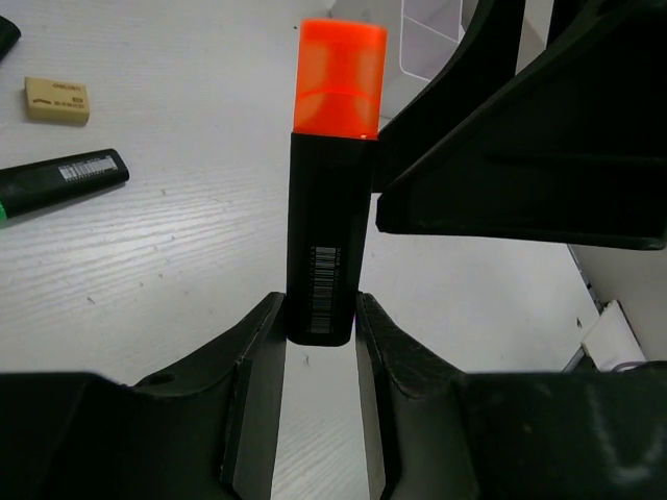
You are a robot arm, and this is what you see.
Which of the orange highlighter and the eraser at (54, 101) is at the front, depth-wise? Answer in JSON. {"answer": "orange highlighter"}
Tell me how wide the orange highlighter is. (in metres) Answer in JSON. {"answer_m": 0.026}
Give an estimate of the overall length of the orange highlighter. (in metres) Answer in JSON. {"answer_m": 0.104}
